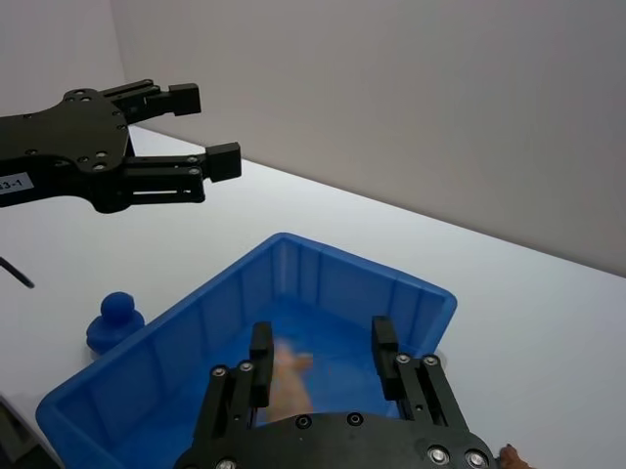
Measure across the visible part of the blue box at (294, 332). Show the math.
Real span ≈ 28.1 cm
Edges: (46, 395), (451, 294)
Span in pixels = √((451 − 46)² + (395 − 294)²) = 417 px
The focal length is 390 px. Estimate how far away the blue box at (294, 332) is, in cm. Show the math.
Depth = focal length × real span / span in pixels = 390 × 28.1 / 417 = 26.3 cm
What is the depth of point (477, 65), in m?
0.46
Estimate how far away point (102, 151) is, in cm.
19.0
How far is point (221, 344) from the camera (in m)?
0.34
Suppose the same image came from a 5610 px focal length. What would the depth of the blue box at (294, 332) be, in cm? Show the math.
Depth = focal length × real span / span in pixels = 5610 × 28.1 / 417 = 378.0 cm
